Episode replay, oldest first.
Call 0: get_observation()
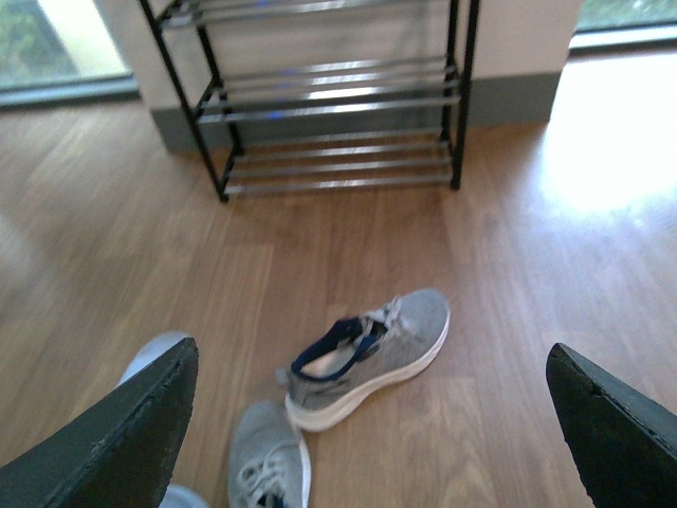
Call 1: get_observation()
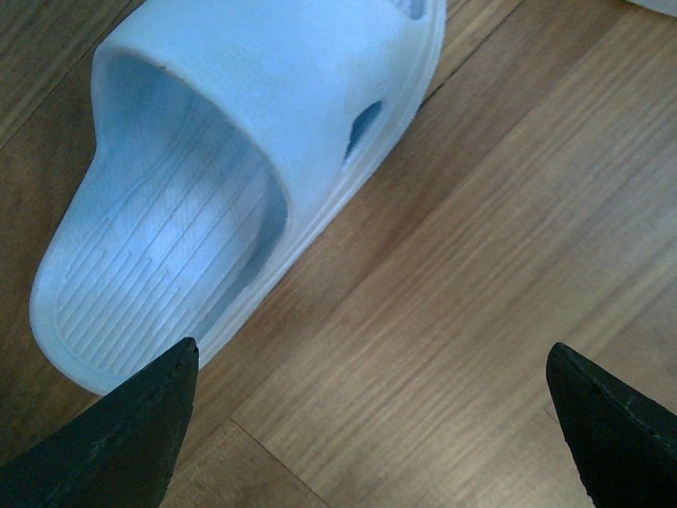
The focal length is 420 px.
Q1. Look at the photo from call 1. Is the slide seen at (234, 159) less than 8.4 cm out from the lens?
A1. No.

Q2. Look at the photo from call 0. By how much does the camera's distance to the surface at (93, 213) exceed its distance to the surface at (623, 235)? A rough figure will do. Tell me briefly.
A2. I'd say 19 cm.

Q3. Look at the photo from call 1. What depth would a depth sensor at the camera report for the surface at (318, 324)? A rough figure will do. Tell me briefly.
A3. 19 cm, roughly.

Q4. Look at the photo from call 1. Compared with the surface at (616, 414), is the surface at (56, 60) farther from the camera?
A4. Yes.

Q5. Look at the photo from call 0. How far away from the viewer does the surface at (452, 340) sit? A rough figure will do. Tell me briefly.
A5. Maybe 62 cm.

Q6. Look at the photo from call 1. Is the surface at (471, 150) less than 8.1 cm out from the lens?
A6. No.

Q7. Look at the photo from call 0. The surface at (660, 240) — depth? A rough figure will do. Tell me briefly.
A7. Somewhere near 71 cm.

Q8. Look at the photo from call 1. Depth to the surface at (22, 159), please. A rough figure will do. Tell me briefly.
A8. The camera is 19 cm from the surface at (22, 159).

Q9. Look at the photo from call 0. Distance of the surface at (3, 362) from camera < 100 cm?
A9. Yes.

